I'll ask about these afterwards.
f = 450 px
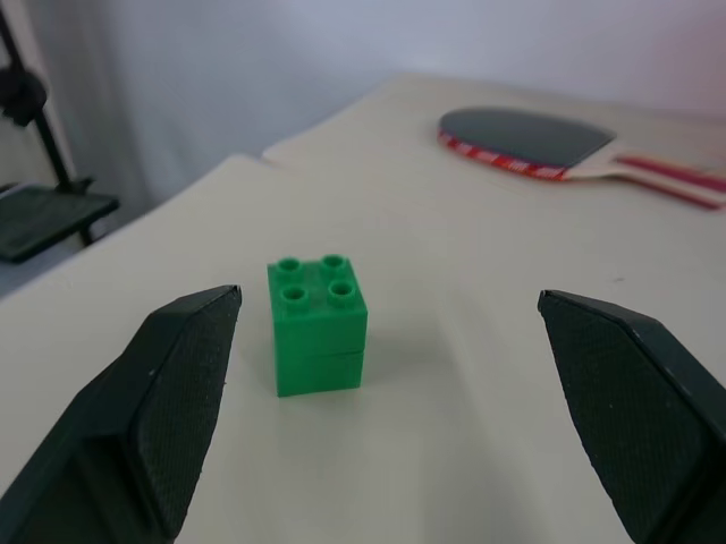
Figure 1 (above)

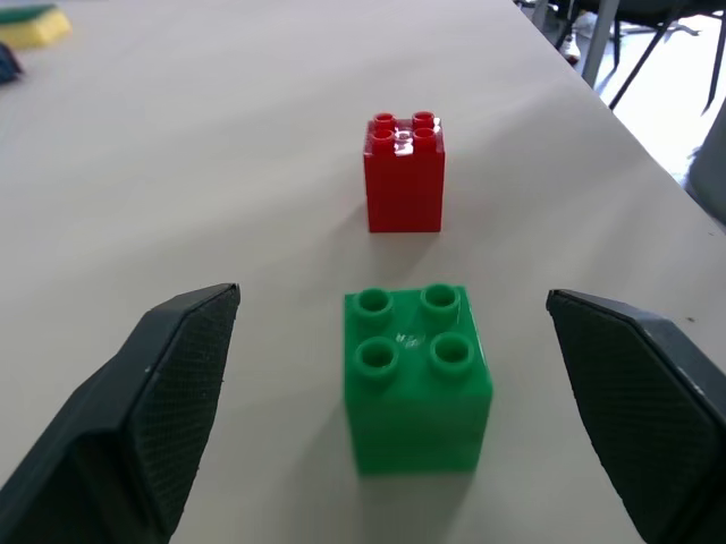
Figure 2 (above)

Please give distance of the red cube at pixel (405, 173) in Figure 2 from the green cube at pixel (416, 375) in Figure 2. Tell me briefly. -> About 97 millimeters, straight-line.
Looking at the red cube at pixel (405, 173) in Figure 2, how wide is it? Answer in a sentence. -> It measures about 30 millimeters.
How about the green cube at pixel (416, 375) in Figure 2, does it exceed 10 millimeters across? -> yep
